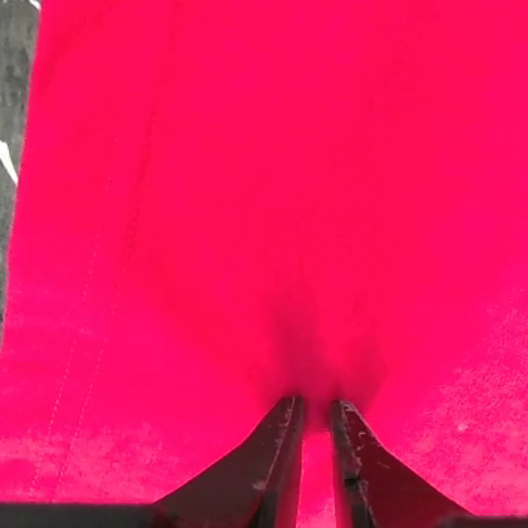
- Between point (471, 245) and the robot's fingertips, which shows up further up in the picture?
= point (471, 245)
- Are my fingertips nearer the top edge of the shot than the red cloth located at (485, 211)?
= no
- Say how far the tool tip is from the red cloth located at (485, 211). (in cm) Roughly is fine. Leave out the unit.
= 7
